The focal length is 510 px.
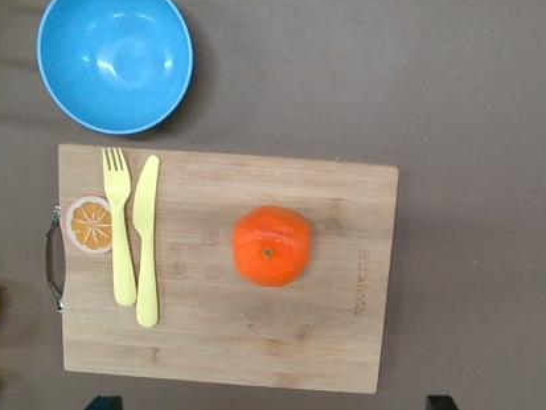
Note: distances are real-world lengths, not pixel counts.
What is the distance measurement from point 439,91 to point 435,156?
61 mm

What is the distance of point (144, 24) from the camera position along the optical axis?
0.48 metres

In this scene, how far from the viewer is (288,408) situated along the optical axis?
540 millimetres

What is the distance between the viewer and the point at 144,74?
492mm

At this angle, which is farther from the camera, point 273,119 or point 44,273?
point 44,273

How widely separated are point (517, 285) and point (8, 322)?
1.732 feet

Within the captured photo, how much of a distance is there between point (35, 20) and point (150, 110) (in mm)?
144

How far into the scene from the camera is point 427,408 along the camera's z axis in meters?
0.14

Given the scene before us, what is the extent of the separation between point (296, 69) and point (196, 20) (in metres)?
0.10

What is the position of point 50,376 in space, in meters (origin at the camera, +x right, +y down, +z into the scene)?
(-0.236, 0.183, 0.558)

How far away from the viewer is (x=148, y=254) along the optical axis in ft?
1.69

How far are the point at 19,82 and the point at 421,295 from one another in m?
0.45

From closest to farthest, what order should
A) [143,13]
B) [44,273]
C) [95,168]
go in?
[143,13], [95,168], [44,273]

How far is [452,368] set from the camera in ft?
1.70

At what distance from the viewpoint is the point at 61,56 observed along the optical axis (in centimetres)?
46.8

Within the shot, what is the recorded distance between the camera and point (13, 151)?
523 millimetres

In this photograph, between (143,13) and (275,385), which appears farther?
(275,385)

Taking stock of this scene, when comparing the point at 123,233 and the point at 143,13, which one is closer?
the point at 143,13

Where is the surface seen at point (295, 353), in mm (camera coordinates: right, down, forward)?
(24, 152, 521)

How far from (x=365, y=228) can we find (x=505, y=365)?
0.21m

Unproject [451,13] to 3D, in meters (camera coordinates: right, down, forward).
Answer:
(0.166, -0.177, 0.465)

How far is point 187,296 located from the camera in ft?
1.71

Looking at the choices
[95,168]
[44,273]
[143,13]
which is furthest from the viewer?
[44,273]
